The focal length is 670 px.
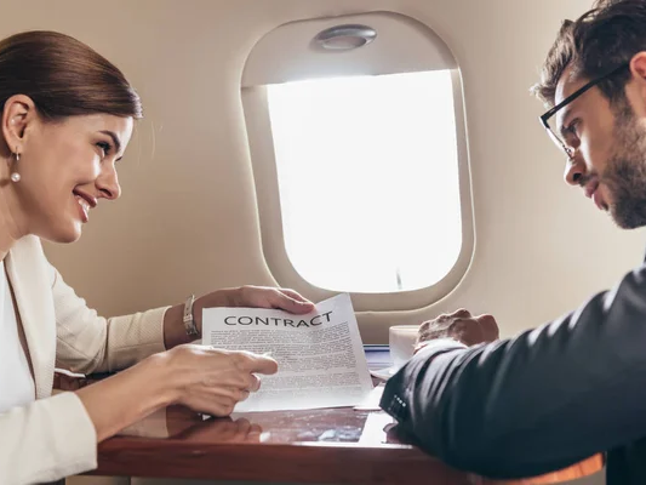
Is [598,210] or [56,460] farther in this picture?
[598,210]

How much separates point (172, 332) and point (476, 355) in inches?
28.3

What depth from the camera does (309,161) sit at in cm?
153

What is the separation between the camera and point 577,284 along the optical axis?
1.37 m

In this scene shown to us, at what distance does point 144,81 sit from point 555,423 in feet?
3.86

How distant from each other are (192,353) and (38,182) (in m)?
0.34

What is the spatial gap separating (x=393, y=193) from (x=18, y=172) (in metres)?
0.82

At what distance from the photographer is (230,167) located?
1.48 metres

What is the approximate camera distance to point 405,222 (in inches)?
60.6

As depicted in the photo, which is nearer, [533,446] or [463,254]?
[533,446]

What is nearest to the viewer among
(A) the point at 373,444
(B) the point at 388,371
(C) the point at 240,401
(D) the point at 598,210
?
(A) the point at 373,444

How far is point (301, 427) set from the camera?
84 cm

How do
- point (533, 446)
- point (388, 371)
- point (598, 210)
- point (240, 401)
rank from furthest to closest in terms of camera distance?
1. point (598, 210)
2. point (388, 371)
3. point (240, 401)
4. point (533, 446)

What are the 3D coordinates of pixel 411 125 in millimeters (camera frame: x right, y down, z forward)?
(196, -259, 1482)

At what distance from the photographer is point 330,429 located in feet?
2.71

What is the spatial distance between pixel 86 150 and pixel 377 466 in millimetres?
614

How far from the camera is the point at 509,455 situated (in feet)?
2.06

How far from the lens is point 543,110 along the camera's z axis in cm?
130

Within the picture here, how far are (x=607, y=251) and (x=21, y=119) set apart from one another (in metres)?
1.10

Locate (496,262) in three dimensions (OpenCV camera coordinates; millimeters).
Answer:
(358, 41, 1381)

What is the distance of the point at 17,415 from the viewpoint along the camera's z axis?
30.8 inches

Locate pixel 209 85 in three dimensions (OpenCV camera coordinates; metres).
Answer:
(-0.24, -0.34, 1.43)

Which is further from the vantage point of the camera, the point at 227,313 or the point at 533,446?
the point at 227,313
